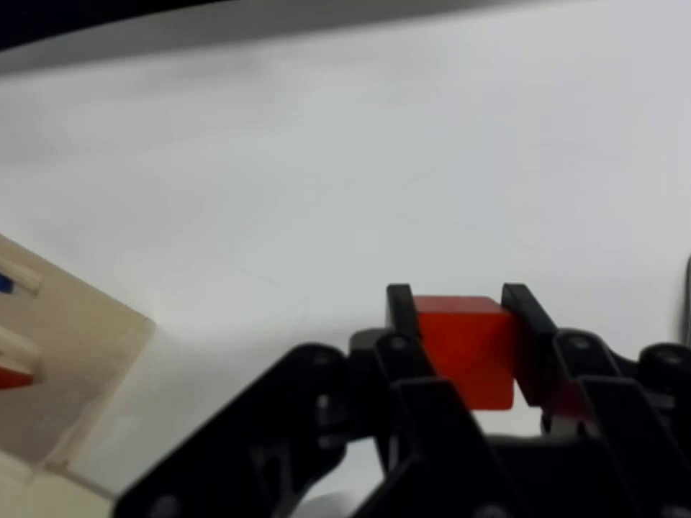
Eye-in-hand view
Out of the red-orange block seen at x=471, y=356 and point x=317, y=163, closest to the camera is the red-orange block seen at x=471, y=356.
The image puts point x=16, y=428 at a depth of 0.18 m.
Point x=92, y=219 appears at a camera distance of 0.29 m.
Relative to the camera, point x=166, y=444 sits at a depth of 0.32 m.
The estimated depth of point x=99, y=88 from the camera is 0.27 m.
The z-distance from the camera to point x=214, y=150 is 0.28 m.
